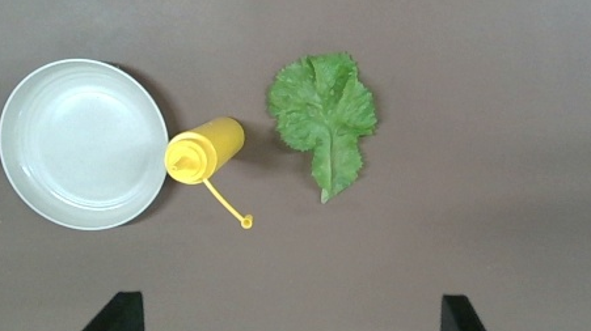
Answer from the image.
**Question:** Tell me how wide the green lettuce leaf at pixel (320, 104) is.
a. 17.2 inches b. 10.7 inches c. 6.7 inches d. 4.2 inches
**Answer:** d.

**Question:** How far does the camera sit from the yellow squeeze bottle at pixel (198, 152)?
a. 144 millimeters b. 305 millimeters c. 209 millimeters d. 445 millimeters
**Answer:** d.

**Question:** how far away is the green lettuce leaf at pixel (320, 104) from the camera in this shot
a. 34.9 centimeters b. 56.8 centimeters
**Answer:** b.

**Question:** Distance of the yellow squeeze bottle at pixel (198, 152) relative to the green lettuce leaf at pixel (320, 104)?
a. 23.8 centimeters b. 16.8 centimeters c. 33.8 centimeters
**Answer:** b.

